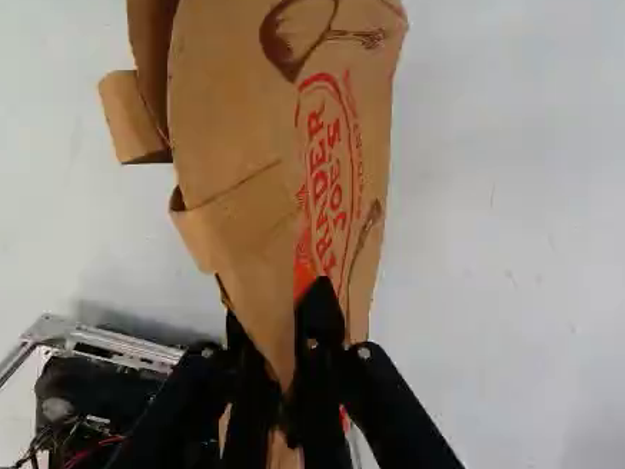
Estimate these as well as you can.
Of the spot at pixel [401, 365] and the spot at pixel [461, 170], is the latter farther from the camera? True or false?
False
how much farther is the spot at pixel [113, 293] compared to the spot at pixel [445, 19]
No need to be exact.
The spot at pixel [113, 293] is farther by 147 mm.
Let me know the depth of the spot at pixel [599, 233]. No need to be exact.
Depth: 615 mm.
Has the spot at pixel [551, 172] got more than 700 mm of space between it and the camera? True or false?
False
